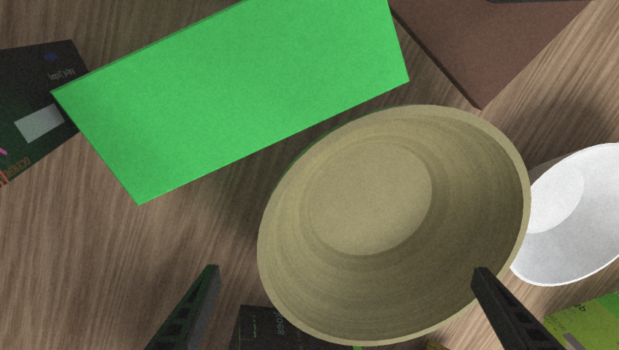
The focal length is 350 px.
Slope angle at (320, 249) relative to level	42°
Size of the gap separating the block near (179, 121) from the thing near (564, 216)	4.3 inches
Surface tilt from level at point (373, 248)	0°
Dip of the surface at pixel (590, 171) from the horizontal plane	52°
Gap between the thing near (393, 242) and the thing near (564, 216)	0.4 inches
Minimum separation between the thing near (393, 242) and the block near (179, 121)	0.2 inches
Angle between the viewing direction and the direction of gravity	26°
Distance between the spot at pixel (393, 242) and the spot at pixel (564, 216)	5.1 inches
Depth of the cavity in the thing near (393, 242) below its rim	1.7 inches
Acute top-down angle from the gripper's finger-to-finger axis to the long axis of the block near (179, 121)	22°
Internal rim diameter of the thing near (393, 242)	5.3 inches
